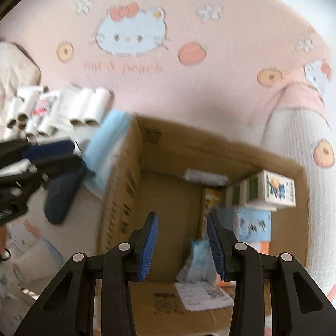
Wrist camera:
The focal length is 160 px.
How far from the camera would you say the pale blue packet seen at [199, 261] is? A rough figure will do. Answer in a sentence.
The estimated depth of the pale blue packet seen at [199, 261] from the camera is 24 cm.

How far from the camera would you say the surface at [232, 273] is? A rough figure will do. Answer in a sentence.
The estimated depth of the surface at [232, 273] from the camera is 6 cm.

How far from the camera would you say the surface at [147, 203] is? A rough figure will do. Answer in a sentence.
The estimated depth of the surface at [147, 203] from the camera is 29 cm.

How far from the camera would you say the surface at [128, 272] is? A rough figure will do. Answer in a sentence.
The estimated depth of the surface at [128, 272] from the camera is 6 cm.

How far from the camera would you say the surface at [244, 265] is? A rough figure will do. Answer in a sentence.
The estimated depth of the surface at [244, 265] from the camera is 5 cm.

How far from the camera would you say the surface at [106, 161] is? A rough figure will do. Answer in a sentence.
The estimated depth of the surface at [106, 161] from the camera is 31 cm.

